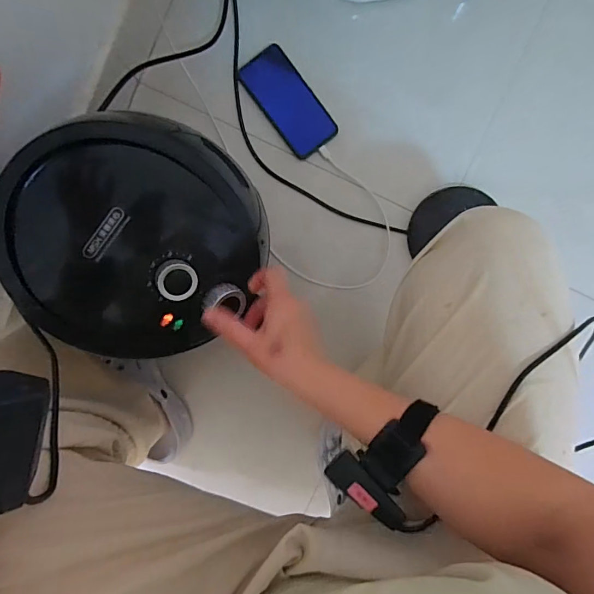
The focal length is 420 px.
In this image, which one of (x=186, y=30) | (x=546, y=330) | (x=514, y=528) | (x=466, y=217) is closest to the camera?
(x=514, y=528)

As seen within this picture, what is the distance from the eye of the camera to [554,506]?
268 mm

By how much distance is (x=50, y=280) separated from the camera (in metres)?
0.37

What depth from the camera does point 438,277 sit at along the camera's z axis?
0.42m

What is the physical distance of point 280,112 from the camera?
644 mm

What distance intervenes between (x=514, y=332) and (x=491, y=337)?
0.066 ft

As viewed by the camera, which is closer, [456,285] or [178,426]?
[456,285]

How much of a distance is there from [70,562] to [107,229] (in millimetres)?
246

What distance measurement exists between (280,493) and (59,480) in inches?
15.13

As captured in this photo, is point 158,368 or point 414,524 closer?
point 414,524

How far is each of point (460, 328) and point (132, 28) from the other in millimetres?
566

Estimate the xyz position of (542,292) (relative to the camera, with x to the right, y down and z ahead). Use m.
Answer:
(0.229, -0.004, 0.388)

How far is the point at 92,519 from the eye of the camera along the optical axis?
29.3 cm

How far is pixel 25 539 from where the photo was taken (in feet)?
0.83

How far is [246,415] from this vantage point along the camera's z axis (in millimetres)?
658

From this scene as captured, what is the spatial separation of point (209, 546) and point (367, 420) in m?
0.17

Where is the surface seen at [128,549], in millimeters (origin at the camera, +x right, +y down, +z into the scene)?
(-124, 186, 308)

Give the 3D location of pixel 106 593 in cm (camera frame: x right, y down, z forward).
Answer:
(-13.3, 20.7, 29.2)

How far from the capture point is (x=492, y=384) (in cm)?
37.3

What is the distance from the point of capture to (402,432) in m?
0.32

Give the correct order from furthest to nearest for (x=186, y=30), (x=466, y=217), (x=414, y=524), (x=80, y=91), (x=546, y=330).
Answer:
(x=186, y=30), (x=80, y=91), (x=466, y=217), (x=546, y=330), (x=414, y=524)

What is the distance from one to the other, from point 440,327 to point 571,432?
14.9 cm
